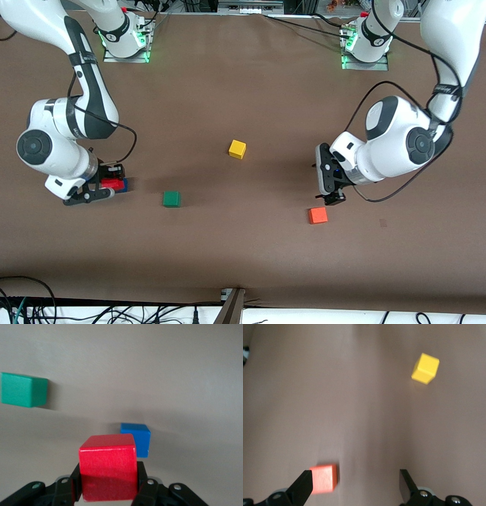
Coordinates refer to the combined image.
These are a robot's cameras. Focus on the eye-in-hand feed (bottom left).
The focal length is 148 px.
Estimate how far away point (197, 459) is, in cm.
30.9
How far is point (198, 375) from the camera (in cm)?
27.5
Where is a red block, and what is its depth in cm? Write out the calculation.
Pixel: (108, 466)
Edge pixels: (80, 468), (136, 466)
Size in pixels = √((136 − 80)² + (468 − 466)²) = 56 px
Actual size ≈ 5.0 cm
Distance from the camera = focal length × actual size / size in pixels = 148 × 5.0 / 56 = 13.2 cm
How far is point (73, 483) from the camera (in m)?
0.117
